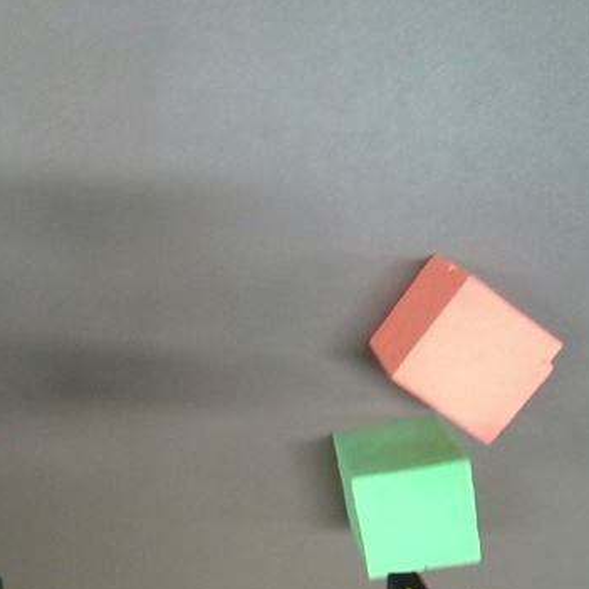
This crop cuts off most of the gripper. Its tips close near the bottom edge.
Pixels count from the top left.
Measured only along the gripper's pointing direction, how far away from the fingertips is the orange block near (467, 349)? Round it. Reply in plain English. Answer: That'd be 14 centimetres.
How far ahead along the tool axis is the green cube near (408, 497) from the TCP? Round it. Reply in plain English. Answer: Something like 15 centimetres.
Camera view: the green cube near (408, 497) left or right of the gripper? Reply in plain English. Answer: From what I can see, right.
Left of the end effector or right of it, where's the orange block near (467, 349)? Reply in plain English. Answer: Right, I think.
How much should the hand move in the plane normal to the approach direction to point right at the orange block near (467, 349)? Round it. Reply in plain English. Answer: It's 12 centimetres to the right and 4 centimetres up in the gripper's frame.
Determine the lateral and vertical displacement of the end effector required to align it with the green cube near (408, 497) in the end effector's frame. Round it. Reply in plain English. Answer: To line the gripper up with the green cube near (408, 497) in its own frame, it should move 10 centimetres to the right and 3 centimetres down.
